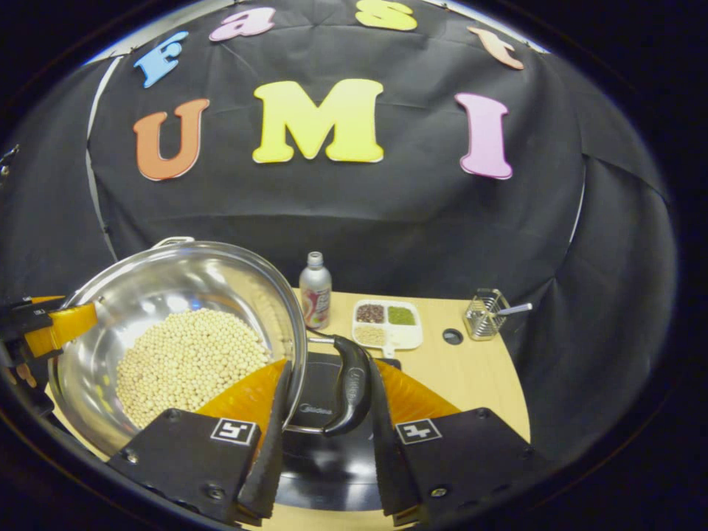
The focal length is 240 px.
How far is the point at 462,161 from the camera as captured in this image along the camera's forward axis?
0.553 meters

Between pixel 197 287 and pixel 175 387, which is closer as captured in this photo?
pixel 175 387

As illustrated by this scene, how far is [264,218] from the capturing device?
66.3 centimetres

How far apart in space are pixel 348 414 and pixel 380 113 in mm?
686

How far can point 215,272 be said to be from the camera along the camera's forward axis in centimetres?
20.0

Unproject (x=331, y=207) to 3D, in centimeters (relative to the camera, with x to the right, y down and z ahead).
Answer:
(-6.0, -18.5, 64.9)

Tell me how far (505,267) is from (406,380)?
78.8cm

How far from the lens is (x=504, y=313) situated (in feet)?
1.447

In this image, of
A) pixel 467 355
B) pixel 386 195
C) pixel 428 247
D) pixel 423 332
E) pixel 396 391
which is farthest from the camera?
pixel 428 247

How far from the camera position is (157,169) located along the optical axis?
0.517m

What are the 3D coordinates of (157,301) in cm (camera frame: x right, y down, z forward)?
(-20.7, 4.3, 18.6)

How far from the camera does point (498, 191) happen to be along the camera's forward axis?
0.582m

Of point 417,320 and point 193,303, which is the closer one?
point 193,303

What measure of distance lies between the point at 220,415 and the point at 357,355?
85 millimetres

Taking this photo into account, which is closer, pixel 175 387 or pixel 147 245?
pixel 175 387

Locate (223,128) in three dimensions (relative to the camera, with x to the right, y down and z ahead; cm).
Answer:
(-36.2, -46.5, 50.6)

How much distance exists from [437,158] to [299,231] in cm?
46.8

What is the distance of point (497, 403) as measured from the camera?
1.073 ft

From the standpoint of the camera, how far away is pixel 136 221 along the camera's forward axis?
60.0 cm

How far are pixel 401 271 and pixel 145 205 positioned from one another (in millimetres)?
942

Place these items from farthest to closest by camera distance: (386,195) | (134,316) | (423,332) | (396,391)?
(386,195), (423,332), (134,316), (396,391)

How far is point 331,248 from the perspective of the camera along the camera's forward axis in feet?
2.334

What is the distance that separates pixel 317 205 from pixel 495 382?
0.679 metres
